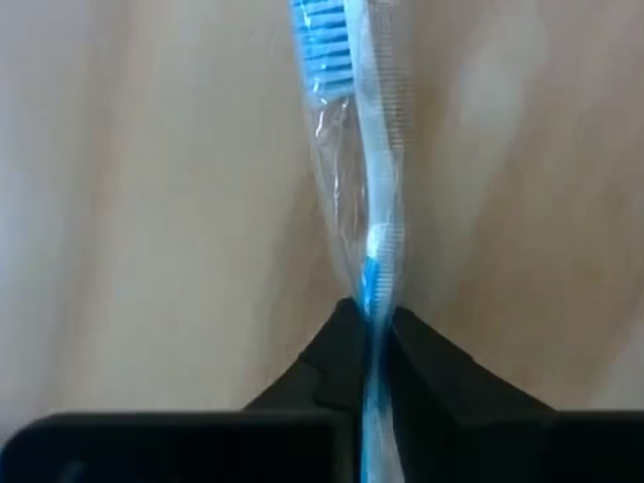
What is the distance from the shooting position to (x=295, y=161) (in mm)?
105

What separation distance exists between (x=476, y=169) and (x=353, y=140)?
0.096 ft

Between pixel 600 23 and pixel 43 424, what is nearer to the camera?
pixel 43 424

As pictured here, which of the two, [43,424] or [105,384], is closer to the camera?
[43,424]

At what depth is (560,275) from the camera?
10.1cm

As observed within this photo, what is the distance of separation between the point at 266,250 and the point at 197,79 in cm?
4.4

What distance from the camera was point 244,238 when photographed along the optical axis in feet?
0.37

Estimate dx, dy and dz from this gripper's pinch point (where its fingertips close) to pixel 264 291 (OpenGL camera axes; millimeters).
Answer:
(-28, 7, -5)

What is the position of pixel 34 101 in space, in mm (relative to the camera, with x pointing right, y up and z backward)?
(-74, 36, -113)

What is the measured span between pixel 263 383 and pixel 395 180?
0.07 metres

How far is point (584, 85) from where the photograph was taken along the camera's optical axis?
0.300 feet

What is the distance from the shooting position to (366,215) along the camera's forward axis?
0.10 meters

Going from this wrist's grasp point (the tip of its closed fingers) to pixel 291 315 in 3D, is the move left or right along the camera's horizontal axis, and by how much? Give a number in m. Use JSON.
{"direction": "left", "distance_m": 0.021}

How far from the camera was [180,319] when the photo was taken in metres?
0.12

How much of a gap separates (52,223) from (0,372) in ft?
0.18

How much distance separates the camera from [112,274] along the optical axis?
0.395 feet

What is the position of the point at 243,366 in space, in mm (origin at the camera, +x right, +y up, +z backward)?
(-22, -35, -120)

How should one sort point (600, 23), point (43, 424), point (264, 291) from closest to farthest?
1. point (43, 424)
2. point (600, 23)
3. point (264, 291)

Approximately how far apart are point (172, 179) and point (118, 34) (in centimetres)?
3.6

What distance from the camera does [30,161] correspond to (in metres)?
0.12

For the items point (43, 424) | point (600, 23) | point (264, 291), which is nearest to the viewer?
point (43, 424)

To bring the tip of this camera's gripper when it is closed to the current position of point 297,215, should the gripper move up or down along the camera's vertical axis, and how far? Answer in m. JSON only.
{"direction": "up", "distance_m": 0.027}

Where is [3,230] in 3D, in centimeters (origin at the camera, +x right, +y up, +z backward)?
(-8.9, 0.3, -12.3)

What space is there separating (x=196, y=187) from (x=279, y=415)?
0.278 ft

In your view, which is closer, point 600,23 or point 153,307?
point 600,23

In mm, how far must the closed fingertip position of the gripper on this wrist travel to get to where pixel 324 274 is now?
17

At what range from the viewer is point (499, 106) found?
0.311 ft
